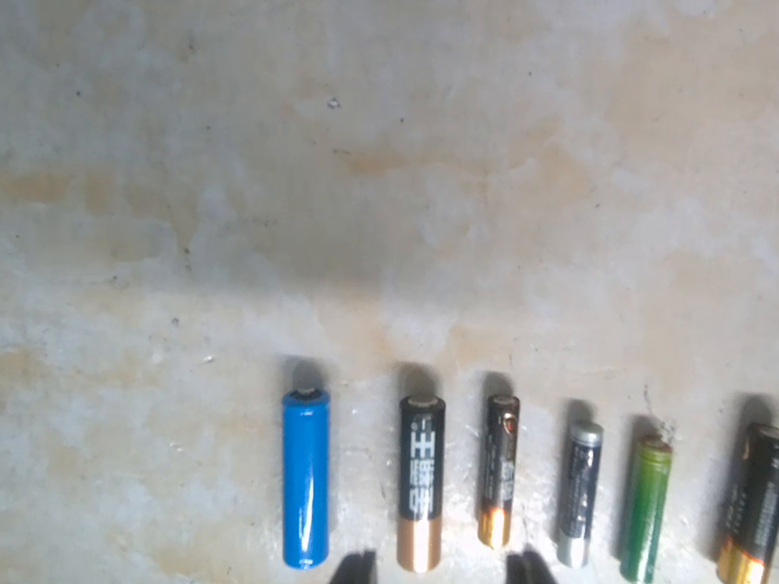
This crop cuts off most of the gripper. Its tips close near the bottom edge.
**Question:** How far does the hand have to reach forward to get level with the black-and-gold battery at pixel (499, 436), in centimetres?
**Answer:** 5.3 centimetres.

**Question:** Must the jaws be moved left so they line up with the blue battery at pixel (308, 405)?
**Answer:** Yes.

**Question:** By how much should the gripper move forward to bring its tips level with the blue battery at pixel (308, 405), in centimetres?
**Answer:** 5.3 centimetres.

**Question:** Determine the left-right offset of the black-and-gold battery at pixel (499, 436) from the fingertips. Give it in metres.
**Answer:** Right by 0.013 metres.

